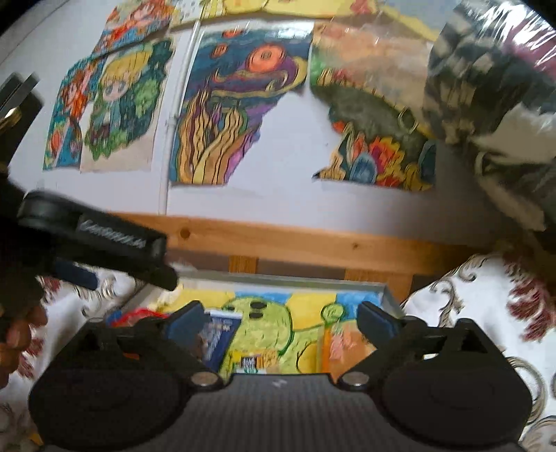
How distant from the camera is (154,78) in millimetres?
468

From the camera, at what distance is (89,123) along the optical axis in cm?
50.2

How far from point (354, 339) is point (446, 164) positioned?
413mm

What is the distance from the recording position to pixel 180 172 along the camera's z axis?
484mm

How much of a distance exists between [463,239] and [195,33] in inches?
29.80

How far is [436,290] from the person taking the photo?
30.7cm

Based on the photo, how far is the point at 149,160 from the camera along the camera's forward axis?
1.611 feet

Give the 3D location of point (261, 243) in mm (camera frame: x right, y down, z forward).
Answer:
(-32, 3, 413)

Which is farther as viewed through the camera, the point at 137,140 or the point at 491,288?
the point at 137,140

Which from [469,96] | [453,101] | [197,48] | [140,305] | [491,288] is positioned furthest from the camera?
[197,48]

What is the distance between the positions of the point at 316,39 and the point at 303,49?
0.135 ft

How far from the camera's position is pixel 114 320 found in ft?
0.86

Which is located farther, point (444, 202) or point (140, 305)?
point (444, 202)

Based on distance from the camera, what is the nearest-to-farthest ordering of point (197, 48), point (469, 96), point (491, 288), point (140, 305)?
point (469, 96) < point (491, 288) < point (140, 305) < point (197, 48)

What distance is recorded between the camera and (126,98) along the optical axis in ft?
1.58

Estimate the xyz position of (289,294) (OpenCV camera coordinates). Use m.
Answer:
(0.014, 0.081, 0.387)

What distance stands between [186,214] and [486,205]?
0.63 m

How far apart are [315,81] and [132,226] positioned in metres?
0.46

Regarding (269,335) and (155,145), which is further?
(155,145)

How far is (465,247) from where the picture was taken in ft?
1.23

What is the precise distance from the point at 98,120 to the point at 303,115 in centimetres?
53.0

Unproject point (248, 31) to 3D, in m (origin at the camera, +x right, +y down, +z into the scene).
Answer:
(-0.071, -0.468, 0.431)

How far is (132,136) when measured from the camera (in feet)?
1.61
